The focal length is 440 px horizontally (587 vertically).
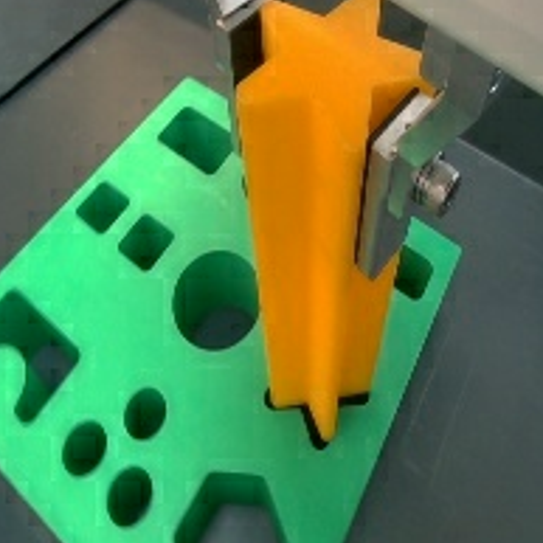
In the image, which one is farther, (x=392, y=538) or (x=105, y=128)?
(x=105, y=128)

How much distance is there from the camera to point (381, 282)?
15.5 cm

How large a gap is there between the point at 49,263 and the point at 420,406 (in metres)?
0.245

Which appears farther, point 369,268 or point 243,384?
point 243,384

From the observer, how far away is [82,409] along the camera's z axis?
233 mm

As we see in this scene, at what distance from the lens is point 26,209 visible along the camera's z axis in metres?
0.360

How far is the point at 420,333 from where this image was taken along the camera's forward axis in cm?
25.0

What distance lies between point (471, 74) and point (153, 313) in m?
0.206

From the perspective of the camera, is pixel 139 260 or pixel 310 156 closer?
pixel 310 156

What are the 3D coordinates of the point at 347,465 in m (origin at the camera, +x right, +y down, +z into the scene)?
(0.038, 0.073, 0.218)

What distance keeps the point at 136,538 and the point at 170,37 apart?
37.7cm

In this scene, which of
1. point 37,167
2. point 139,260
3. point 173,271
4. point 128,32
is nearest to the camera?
point 173,271

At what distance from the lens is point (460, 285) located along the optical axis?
32.4 centimetres

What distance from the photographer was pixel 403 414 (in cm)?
28.1

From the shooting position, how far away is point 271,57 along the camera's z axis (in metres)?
0.134

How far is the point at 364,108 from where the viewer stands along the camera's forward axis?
11.4 cm

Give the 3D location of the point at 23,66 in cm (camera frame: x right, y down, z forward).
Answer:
(-23.6, -14.7, 42.7)

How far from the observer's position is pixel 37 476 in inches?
8.57

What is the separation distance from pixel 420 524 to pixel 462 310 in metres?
0.122

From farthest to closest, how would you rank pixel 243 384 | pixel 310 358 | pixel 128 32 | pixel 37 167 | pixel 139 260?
pixel 128 32, pixel 37 167, pixel 139 260, pixel 243 384, pixel 310 358

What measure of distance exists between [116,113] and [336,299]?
327mm

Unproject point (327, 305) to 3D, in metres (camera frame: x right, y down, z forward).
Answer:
(0.020, 0.009, 0.156)

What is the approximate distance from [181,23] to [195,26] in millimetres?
16
